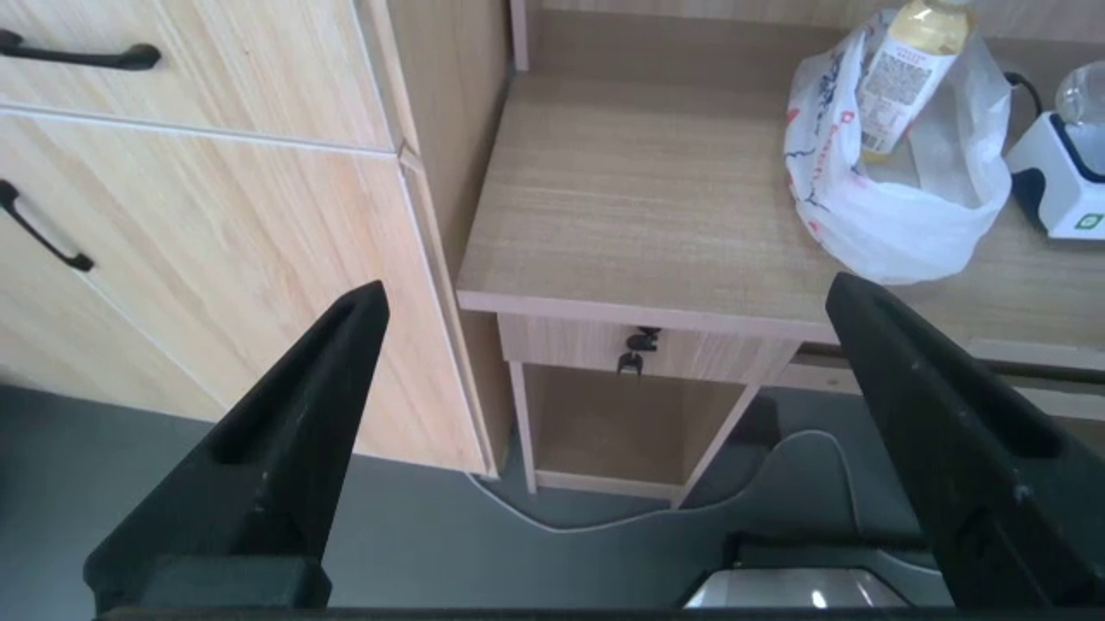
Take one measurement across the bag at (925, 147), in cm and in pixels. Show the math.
Physical size ≈ 19.8 cm
Edges: (784, 147), (1002, 147)
Size in pixels = 1002 − 784 = 218 px
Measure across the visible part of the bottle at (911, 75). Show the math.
Physical size ≈ 6.4 cm
Edges: (876, 52), (934, 90)
Size in pixels = √((934 − 876)² + (90 − 52)²) = 69 px
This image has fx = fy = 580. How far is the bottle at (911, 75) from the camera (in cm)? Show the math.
Depth = focal length × physical size ÷ size in pixels = 580 × 6.4 ÷ 69 = 53.8 cm
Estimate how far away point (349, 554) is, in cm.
107.1
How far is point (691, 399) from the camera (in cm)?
100.9
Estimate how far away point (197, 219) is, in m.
0.549
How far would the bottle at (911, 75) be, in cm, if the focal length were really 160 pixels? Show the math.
Depth = focal length × physical size ÷ size in pixels = 160 × 6.4 ÷ 69 = 14.8 cm
